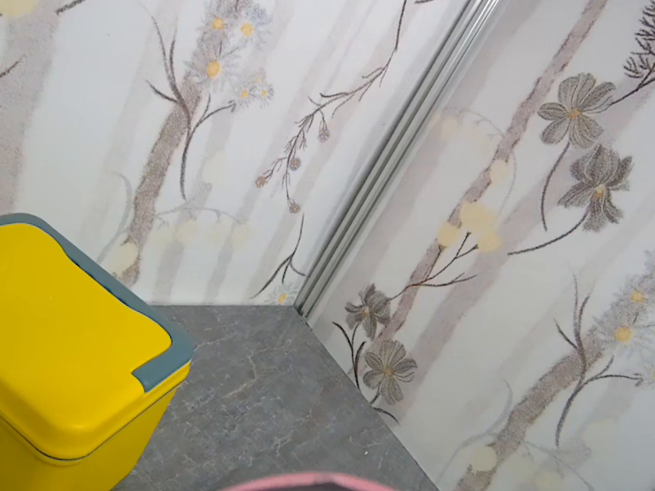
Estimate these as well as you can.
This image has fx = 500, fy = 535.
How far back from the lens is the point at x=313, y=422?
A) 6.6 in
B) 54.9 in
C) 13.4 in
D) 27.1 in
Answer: D) 27.1 in
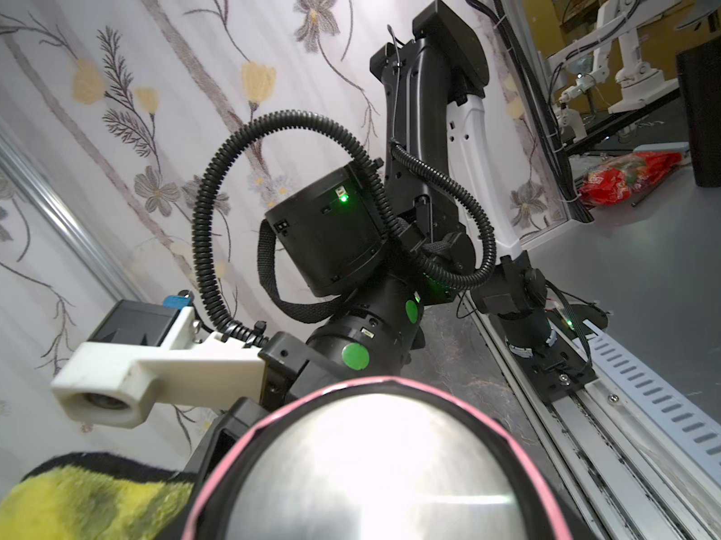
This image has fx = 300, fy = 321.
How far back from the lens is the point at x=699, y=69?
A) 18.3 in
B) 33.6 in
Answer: A) 18.3 in
